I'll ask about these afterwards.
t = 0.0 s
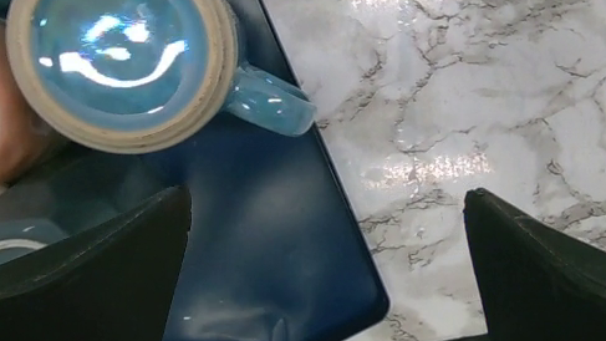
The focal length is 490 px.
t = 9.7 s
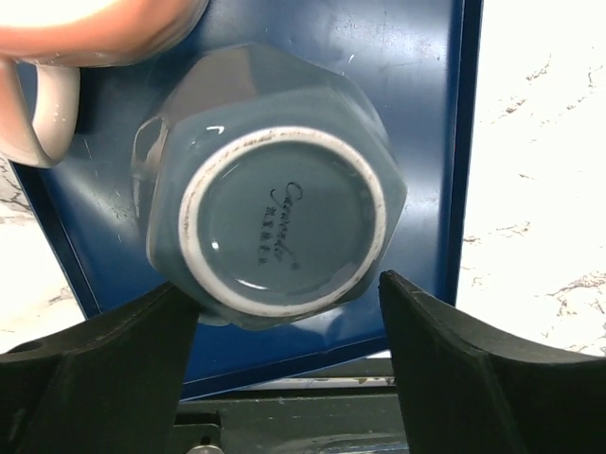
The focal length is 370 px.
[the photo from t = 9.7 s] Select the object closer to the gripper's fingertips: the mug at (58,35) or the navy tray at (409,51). the mug
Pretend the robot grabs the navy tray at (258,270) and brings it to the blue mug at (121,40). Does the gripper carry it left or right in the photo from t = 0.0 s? left
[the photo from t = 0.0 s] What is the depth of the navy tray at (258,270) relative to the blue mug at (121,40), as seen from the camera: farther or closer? farther
